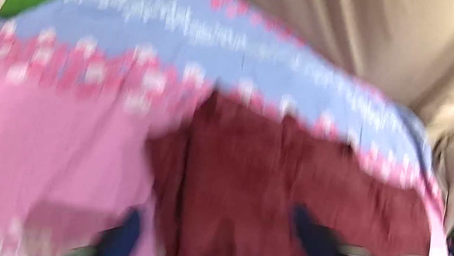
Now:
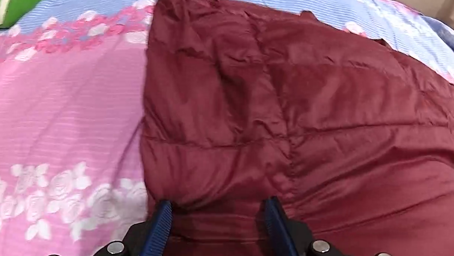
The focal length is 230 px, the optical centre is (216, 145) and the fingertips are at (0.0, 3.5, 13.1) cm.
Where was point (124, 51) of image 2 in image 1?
[120, 119]
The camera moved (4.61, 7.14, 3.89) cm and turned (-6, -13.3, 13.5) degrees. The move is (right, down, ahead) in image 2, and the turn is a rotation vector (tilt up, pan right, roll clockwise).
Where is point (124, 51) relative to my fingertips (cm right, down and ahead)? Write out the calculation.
In image 1: (120, 119)
Lens distortion: too large to triangulate
Estimated depth ≈ 24.4 cm
Right of the camera ≈ -11.1 cm
Down from the camera ≈ -11.2 cm
Offset = (right, down, depth) - fingertips = (-11.1, -11.2, 24.4) - (0.0, 3.5, 13.1) = (-11.1, -14.7, 11.3) cm
Would the fingertips close on that exact spot? no
